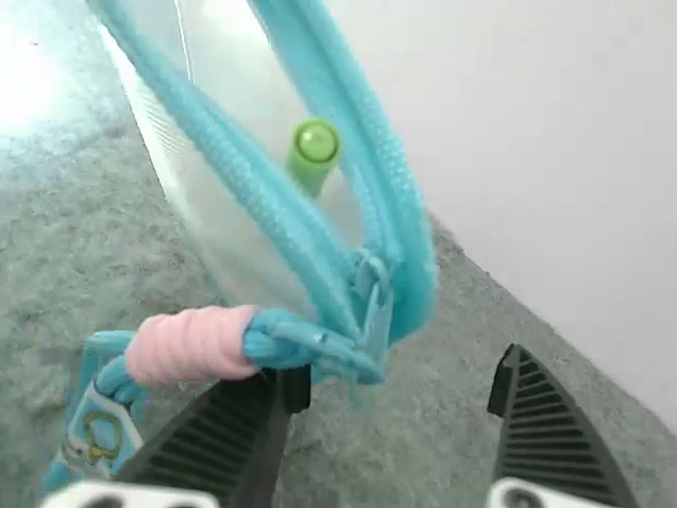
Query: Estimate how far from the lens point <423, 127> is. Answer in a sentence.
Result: The camera is 19.2in from point <423, 127>.
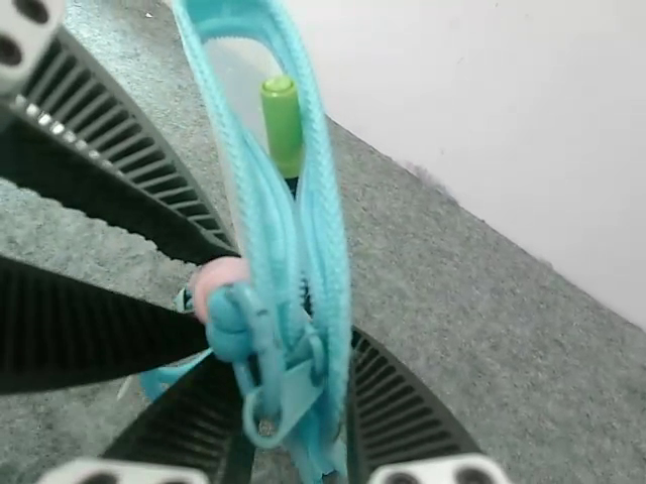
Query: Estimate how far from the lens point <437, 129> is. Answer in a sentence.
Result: The camera is 18.9in from point <437, 129>.
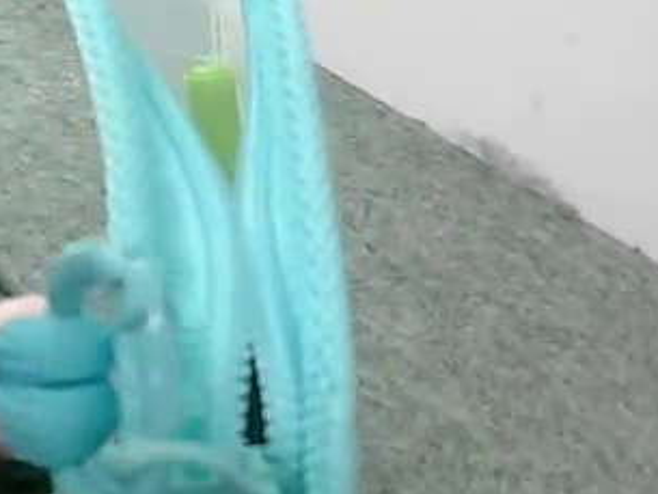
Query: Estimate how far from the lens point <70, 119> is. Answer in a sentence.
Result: The camera is 14.3in from point <70, 119>.
